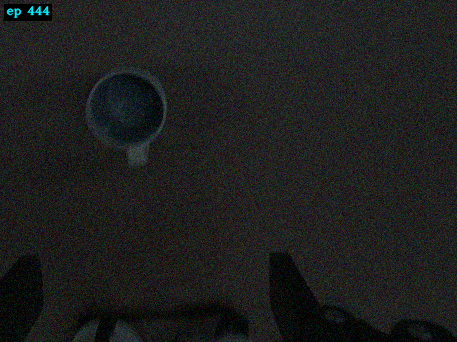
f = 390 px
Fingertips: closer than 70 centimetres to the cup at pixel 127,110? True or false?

true

